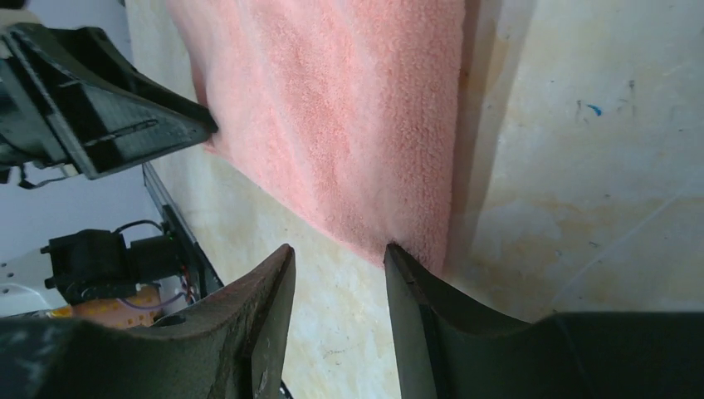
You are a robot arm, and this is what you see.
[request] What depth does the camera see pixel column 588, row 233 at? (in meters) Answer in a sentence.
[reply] From where the picture was taken, pixel column 588, row 233 is about 0.096 meters away.
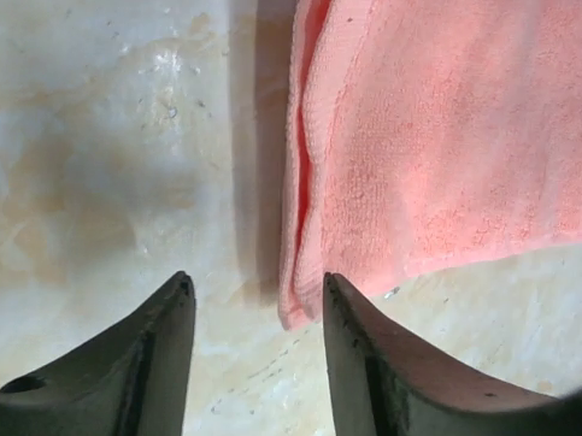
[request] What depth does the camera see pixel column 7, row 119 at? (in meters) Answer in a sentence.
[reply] From where the picture was taken, pixel column 7, row 119 is about 0.125 meters away.
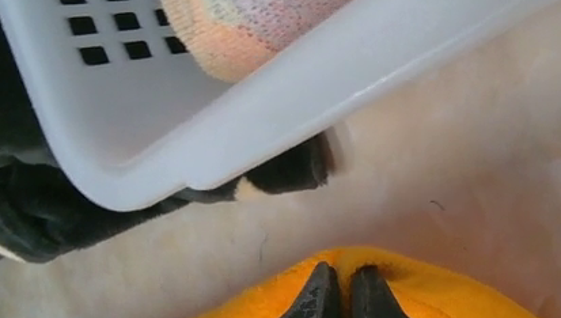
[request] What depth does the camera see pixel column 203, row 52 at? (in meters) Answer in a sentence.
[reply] From where the picture was taken, pixel column 203, row 52 is about 0.187 meters away.
